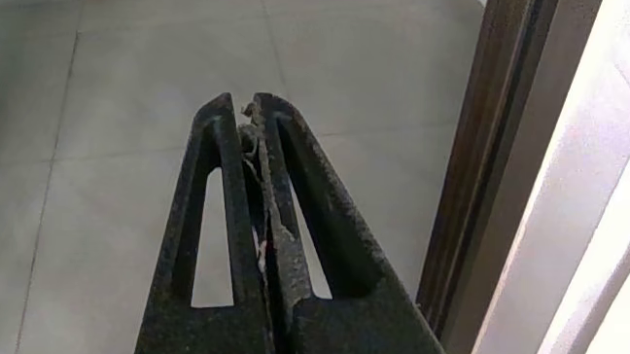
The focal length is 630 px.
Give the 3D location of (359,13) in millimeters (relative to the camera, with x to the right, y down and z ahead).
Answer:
(132, -518, 2010)

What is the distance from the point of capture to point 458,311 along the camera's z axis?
0.85m

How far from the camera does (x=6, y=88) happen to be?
5.491ft

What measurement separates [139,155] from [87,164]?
0.429ft

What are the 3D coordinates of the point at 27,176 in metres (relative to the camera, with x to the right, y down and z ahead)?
(-0.706, 0.002, 1.454)

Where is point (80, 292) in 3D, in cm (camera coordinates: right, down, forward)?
(-48.6, 24.1, 125.5)

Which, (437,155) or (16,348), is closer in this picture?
(16,348)

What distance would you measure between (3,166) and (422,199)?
1.02m

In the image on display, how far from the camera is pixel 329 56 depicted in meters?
1.85

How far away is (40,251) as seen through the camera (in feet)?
4.30

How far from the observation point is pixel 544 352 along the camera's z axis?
2.449 ft

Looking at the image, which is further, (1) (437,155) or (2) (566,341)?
(1) (437,155)

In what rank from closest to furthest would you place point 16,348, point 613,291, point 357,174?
point 613,291
point 16,348
point 357,174

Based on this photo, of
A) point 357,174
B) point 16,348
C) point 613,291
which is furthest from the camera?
point 357,174

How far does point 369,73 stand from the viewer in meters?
1.81

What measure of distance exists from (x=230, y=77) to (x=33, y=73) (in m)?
0.59

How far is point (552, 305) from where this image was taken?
71.0 centimetres

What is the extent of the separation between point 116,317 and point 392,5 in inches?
52.04

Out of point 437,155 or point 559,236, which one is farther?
point 437,155

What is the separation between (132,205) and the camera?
142.6 cm

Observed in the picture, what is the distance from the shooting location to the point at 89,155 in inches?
59.91

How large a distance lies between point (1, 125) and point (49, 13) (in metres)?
0.55

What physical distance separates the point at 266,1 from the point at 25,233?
1104mm
